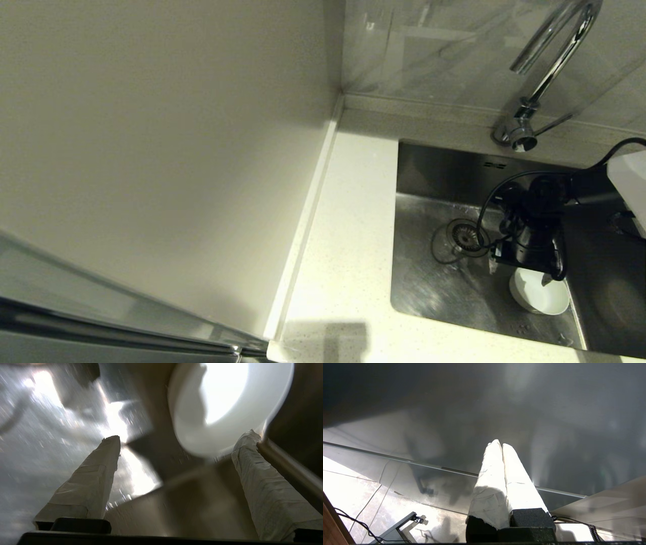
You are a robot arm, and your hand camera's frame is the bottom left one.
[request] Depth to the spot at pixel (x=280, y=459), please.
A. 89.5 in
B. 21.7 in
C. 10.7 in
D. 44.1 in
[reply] C
